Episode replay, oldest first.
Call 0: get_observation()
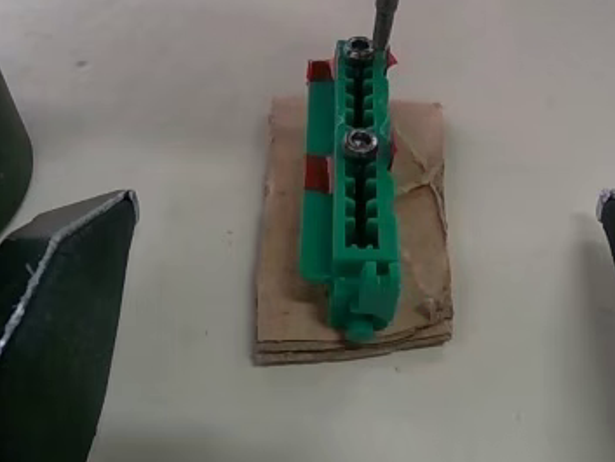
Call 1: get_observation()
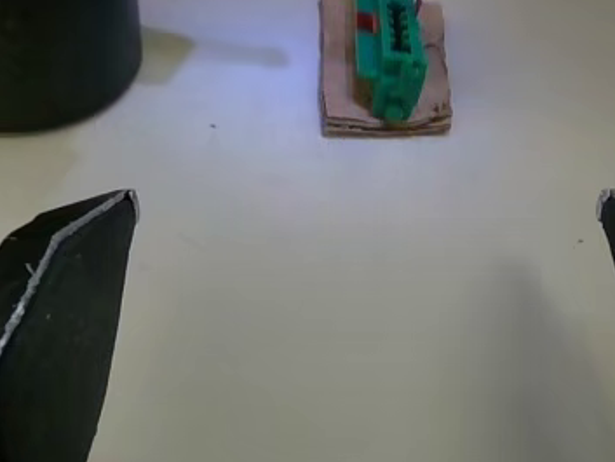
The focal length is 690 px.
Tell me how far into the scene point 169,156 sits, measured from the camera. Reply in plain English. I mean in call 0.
Around 0.118 m.
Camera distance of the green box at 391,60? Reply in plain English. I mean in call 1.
I'd say 0.128 m.
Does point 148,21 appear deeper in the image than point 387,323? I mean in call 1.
Yes.
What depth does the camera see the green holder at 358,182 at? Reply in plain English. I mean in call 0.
0.096 m.
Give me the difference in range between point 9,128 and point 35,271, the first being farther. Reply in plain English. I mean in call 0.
By about 0.035 m.
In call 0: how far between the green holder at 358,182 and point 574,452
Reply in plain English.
Approximately 0.045 m.
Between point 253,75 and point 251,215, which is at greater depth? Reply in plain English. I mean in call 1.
Point 253,75, by depth.
